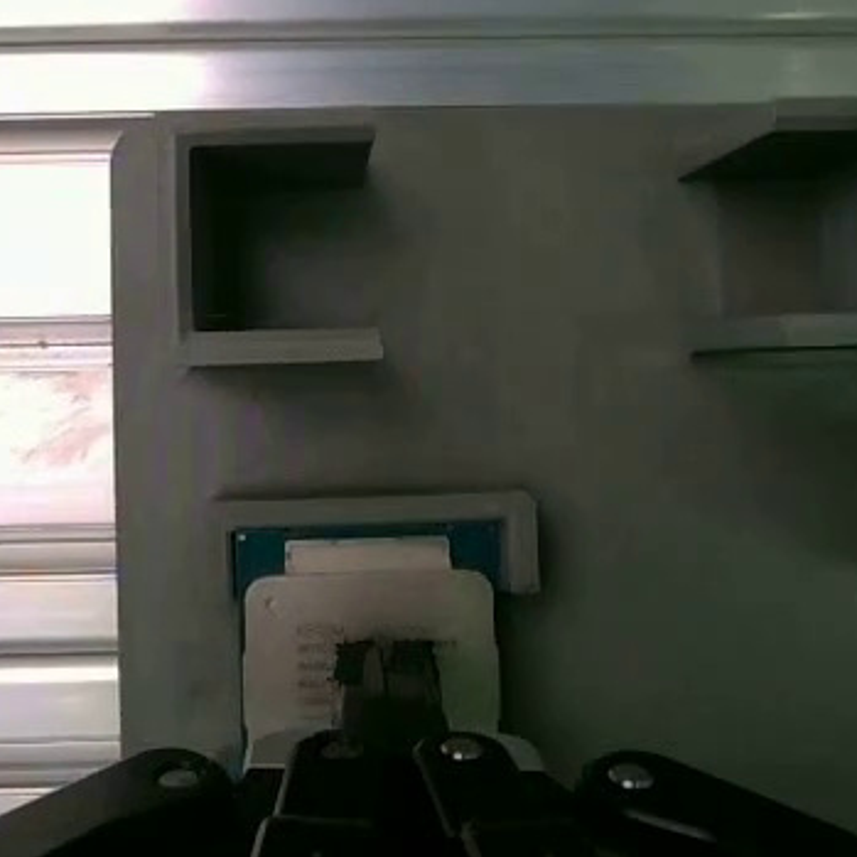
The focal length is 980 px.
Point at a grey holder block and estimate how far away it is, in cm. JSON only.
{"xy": [845, 207], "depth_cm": 17.5}
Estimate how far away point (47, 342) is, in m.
0.190
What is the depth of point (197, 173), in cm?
15.2
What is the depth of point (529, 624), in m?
0.180
